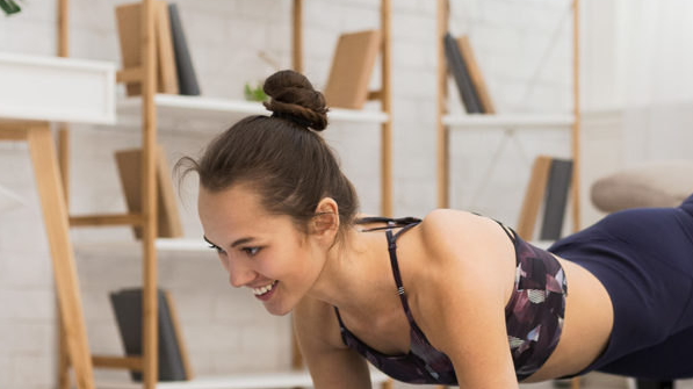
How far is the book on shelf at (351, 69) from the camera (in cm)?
375.4
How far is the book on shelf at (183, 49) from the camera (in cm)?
341.6
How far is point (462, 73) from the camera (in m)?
3.975
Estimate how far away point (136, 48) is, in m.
3.385
